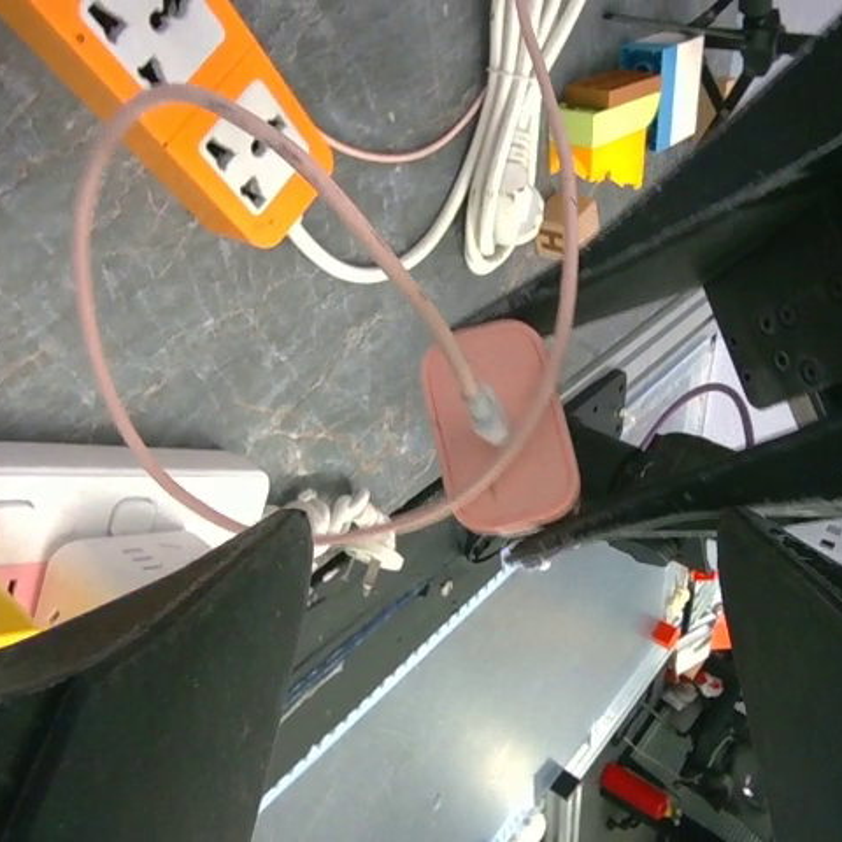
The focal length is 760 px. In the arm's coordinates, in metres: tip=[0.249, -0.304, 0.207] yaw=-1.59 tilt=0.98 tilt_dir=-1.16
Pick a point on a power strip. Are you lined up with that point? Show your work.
Power strip: at (118, 44)
Where the gripper would land if lowered vertically: (495, 511)
Offset right in the picture: about 0.033 m, ignoring height (the point only appears left of the landing spot because of the viewpoint)
Offset up in the picture: about 0.077 m
Picture right, in the arm's axes = (cos(yaw), sin(yaw)) = (cos(-1.59), sin(-1.59)) = (-0.019, -1.000)
Picture up, in the arm's axes = (-sin(yaw), cos(yaw)) = (1.000, -0.019)
Move = offset right * picture right + offset up * picture up = 0.033 * (-0.019, -1.000) + 0.077 * (1.000, -0.019) = (0.076, -0.034) m
New position = tip + move = (0.249, -0.304) + (0.076, -0.034) = (0.325, -0.338) m
Distance to move = sqrt(0.076^2 + (-0.034)^2) = 0.083 m
Lined up (within 0.02 m)? 0.083 >= 0.02, so no
